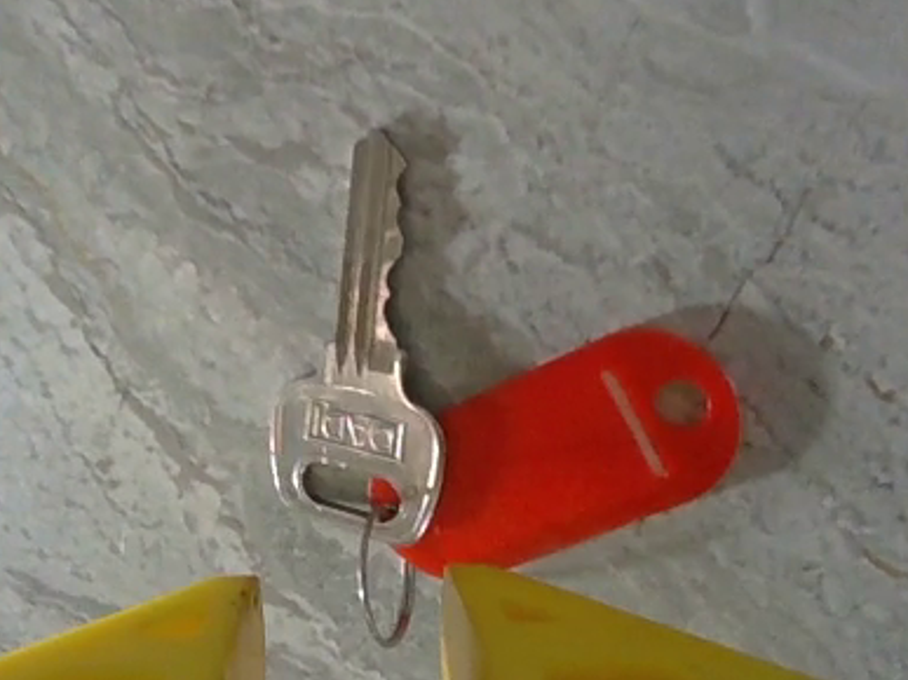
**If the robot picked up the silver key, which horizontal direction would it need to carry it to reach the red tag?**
right

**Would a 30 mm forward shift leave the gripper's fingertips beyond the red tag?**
yep

